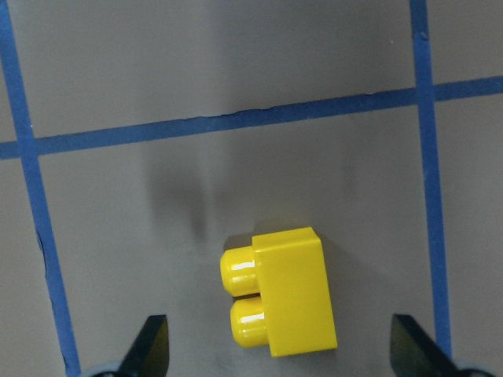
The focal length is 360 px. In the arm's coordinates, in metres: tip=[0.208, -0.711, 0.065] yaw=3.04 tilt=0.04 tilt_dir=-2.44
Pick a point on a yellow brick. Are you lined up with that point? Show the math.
Yellow brick: pixel (295, 290)
Going straight down, the gripper lands at: (275, 290)
Gap right in the image ≈ 0.012 m
Gap up in the image ≈ 0.000 m
Image right, in the arm's axes = (cos(yaw), sin(yaw)) = (cos(3.04), sin(3.04)) = (-0.995, 0.101)
Image up, in the arm's axes = (-sin(yaw), cos(yaw)) = (-0.101, -0.995)
Move = gap right × image right + gap up × image up = 0.012 × (-0.995, 0.101) + 0.000 × (-0.101, -0.995) = (-0.012, 0.001) m
Goal = tip + move = (0.208, -0.711) + (-0.012, 0.001) = (0.196, -0.710) m
Distance to move = √((-0.012)² + 0.001²) = 0.012 m
Lined up (within 0.02 m)? 0.012 < 0.02, so yes
